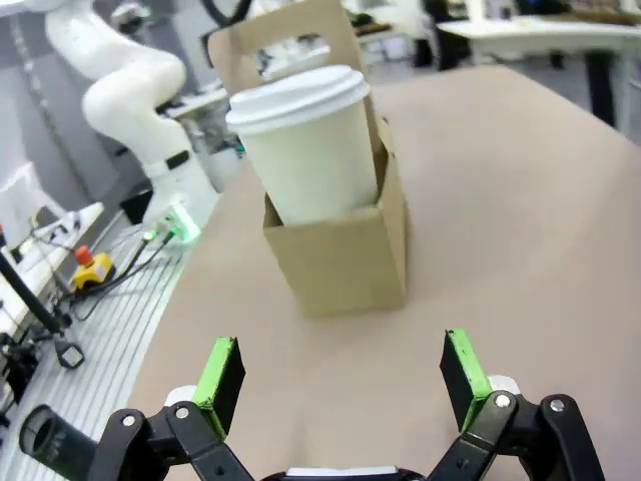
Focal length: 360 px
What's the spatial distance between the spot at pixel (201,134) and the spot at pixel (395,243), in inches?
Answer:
86.3 in
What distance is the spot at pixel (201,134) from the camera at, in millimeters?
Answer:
2158 mm
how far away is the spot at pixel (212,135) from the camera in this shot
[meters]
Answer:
2.254 m
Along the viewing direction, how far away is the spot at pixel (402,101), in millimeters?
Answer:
670 mm
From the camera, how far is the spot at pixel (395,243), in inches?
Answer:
10.0 in
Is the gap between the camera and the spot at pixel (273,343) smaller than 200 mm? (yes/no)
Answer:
No
